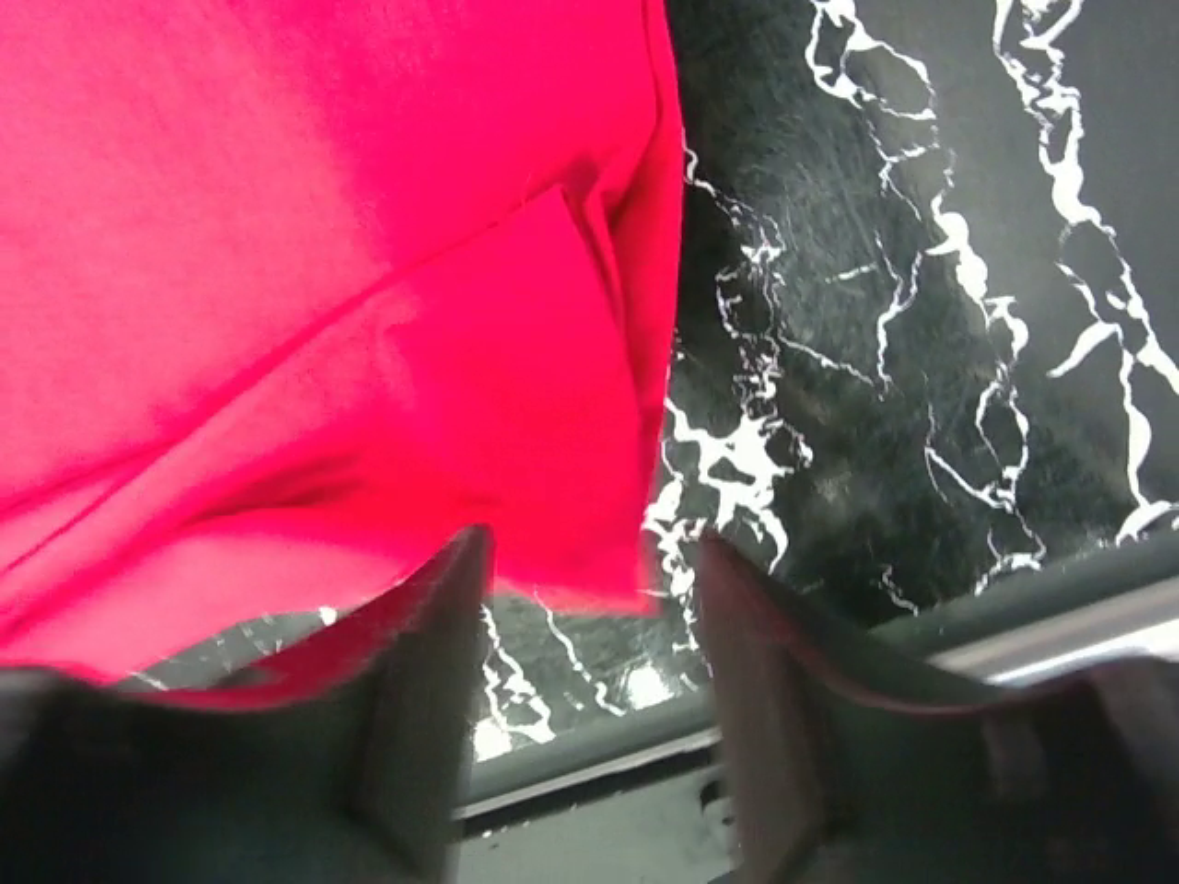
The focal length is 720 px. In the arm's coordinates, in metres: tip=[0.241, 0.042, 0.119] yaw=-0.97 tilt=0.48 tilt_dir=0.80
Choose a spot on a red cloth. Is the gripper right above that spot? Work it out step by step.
Red cloth: at (338, 256)
Going straight down, the gripper lands at: (620, 399)
Gap right in the image ≈ -0.092 m
Gap up in the image ≈ 0.044 m
Image right, in the arm's axes = (cos(yaw), sin(yaw)) = (cos(-0.97), sin(-0.97)) = (0.565, -0.825)
Image up, in the arm's axes = (-sin(yaw), cos(yaw)) = (0.825, 0.565)
Move = gap right × image right + gap up × image up = -0.092 × (0.565, -0.825) + 0.044 × (0.825, 0.565) = (-0.016, 0.101) m
New position = tip + move = (0.241, 0.042) + (-0.016, 0.101) = (0.225, 0.143) m
Length of the move = √((-0.016)² + 0.101²) = 0.102 m
Lined up (within 0.02 m)? 0.102 ≥ 0.02, so no
